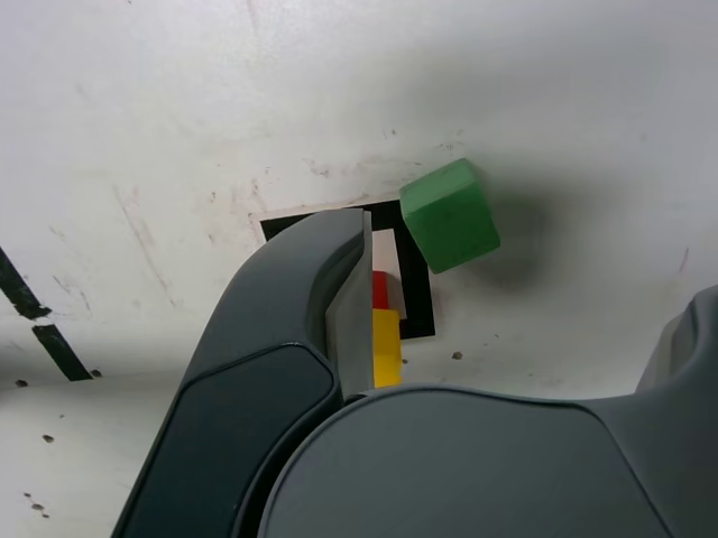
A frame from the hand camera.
Q1. How much more depth does the surface at 620,343 have than the surface at 571,30?
A1. 10.1cm

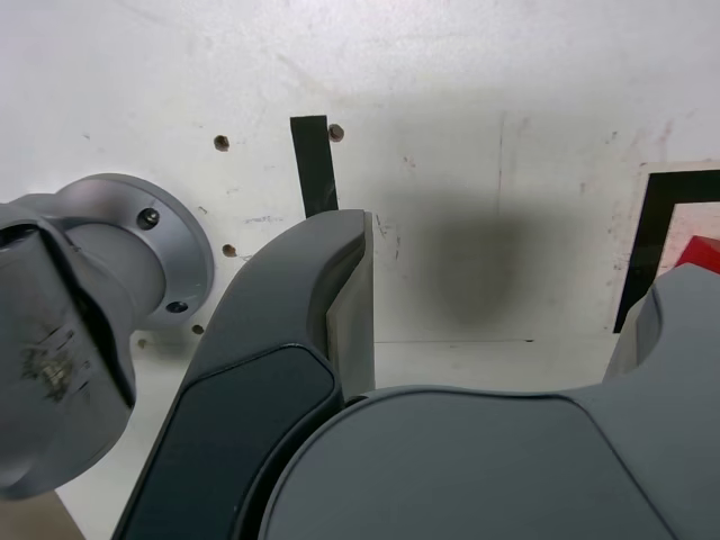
Q2. How much more depth does the surface at 78,495 have than the surface at 226,179?
A2. 15.8cm

